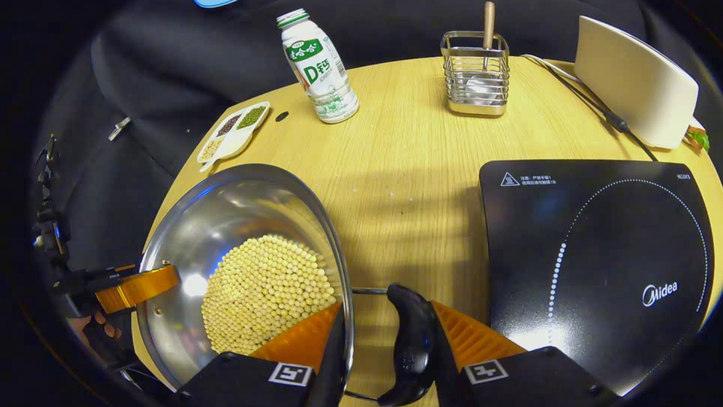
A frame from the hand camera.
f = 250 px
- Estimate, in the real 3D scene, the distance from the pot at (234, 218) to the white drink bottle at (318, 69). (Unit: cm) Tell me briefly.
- Roughly 22.1 cm.
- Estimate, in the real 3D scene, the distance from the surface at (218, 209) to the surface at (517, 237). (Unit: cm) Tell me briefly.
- Roughly 25.5 cm.
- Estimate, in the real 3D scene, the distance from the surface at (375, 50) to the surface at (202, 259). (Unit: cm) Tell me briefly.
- Roughly 60.7 cm.
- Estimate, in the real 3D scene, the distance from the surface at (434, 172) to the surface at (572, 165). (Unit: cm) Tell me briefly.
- Roughly 13.5 cm.
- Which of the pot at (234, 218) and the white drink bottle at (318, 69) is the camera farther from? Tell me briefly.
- the white drink bottle
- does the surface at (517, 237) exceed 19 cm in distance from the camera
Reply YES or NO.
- NO
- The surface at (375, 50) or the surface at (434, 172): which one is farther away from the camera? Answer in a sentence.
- The surface at (375, 50) is the more distant one.
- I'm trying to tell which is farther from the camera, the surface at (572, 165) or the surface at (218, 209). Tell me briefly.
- the surface at (218, 209)
